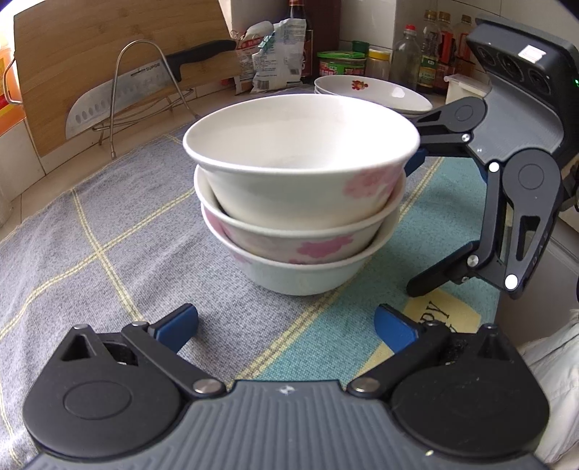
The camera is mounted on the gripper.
Input: Judging by depth only, is the spot at <429, 213> nearer to the viewer than the spot at <397, 36>?
(1) No
(2) Yes
Output: 2
Input: Judging by depth only, is the spot at <242, 71> nearer to the viewer than the spot at <479, 251>?
(1) Yes
(2) No
Output: 2
Input: Judging by depth only, is the spot at <364, 150> nearer to the viewer than the spot at <125, 396>?
(1) Yes
(2) No
Output: 2
Input: What's the distance between the spot at <242, 71> and the spot at <429, 213>?
(1) 0.432 m
(2) 0.607 m
Output: 1
